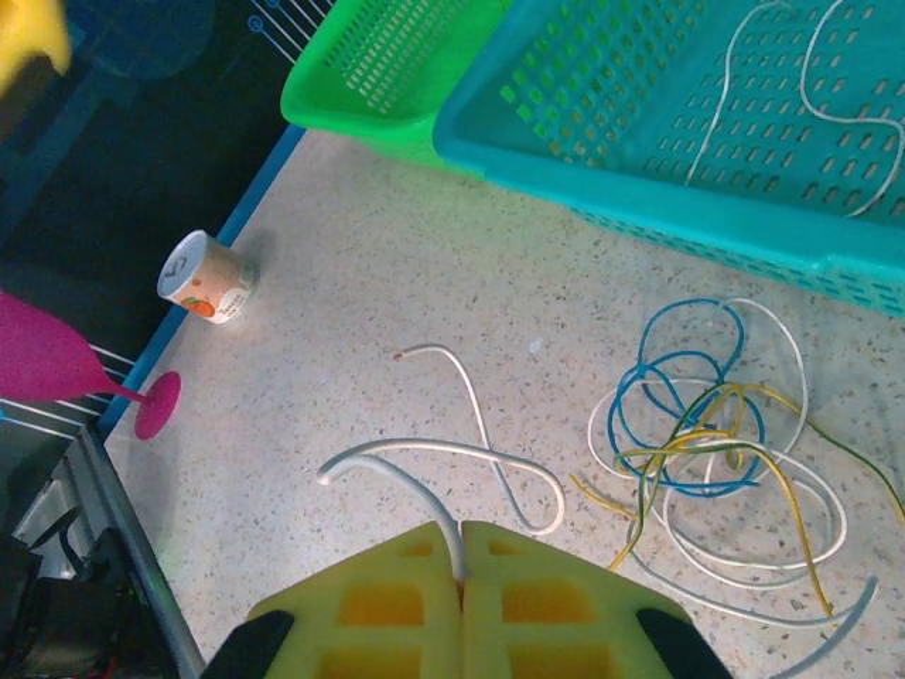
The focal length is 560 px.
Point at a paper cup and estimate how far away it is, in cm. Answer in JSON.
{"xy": [205, 279], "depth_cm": 51.1}
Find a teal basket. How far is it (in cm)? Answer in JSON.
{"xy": [583, 109], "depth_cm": 30.7}
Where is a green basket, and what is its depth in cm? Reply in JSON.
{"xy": [382, 64], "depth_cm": 49.9}
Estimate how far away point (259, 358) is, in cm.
49.1
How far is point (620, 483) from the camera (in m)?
0.254
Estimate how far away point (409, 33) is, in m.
0.503
